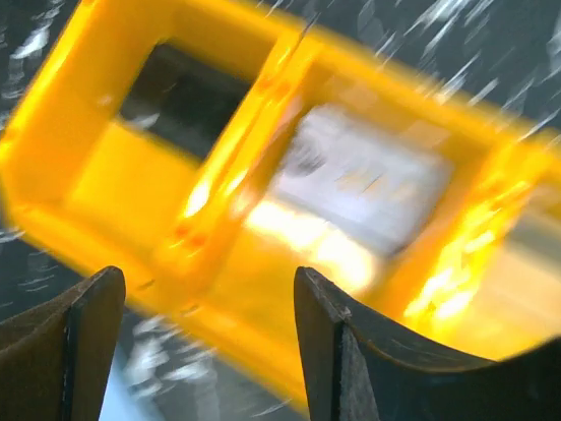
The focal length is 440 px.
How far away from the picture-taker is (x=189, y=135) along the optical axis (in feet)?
1.093

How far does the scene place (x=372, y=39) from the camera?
37.0 centimetres

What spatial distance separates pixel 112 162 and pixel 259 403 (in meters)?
0.205

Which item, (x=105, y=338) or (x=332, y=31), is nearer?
(x=105, y=338)

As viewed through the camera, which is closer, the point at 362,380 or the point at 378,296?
the point at 362,380

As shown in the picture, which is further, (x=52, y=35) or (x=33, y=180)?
(x=52, y=35)

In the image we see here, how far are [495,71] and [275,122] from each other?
22.0 cm

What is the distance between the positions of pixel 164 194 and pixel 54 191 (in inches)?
3.11

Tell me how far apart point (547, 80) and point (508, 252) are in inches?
6.11

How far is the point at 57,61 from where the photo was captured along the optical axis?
0.262m

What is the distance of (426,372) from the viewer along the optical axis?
55 millimetres

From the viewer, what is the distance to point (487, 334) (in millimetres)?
333

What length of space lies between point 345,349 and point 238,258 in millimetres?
229

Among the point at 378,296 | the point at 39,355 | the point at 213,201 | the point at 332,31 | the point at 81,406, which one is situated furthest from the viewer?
the point at 332,31

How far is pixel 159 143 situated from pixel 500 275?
0.274 meters

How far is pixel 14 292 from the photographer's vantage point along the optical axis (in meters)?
0.296

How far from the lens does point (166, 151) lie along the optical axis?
328mm

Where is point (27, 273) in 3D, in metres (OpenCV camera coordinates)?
(-0.184, 0.045, 0.300)

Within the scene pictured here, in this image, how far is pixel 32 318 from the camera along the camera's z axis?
9.0 centimetres

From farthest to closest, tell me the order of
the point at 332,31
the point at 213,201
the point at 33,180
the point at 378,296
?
the point at 332,31
the point at 378,296
the point at 33,180
the point at 213,201

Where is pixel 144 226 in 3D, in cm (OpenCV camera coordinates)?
(-9.9, 1.1, 31.4)

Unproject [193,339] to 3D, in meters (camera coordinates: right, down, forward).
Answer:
(-0.061, 0.090, 0.300)

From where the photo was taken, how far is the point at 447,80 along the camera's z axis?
0.376 metres
